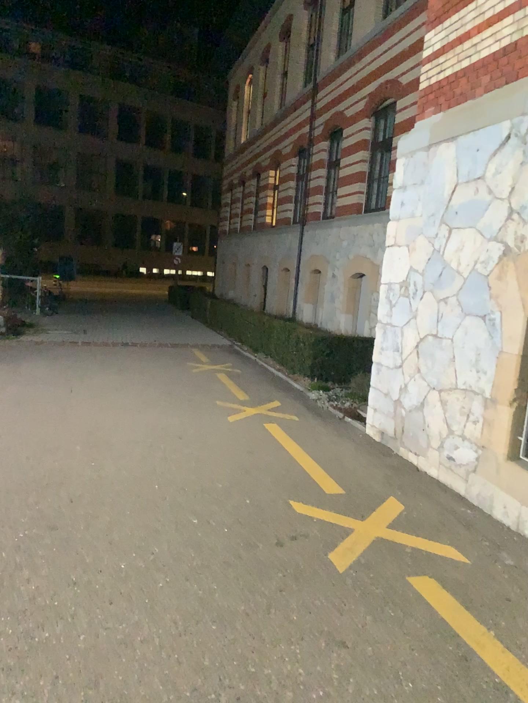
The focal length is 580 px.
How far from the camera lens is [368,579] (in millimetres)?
3064

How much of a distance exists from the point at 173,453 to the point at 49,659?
2.67 meters

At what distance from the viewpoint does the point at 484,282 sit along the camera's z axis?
419 cm

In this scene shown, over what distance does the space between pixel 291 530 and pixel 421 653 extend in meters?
1.24

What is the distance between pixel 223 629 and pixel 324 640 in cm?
45

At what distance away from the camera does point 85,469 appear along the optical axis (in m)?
4.45

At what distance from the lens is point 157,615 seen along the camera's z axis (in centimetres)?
266

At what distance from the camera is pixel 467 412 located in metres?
4.39

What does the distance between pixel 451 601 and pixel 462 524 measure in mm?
1012

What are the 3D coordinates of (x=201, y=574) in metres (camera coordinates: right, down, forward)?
(-0.32, 1.19, 3.03)

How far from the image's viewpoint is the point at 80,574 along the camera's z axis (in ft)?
9.80

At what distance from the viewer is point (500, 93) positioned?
4277 mm

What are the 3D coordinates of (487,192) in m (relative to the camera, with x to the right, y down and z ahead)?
(1.61, -1.09, 4.21)

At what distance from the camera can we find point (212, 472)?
457cm

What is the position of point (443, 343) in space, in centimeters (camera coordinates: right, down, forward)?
(146, 0, 475)

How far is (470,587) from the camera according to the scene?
3021mm

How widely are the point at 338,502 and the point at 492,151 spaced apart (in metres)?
2.74

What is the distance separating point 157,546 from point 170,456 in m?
1.61
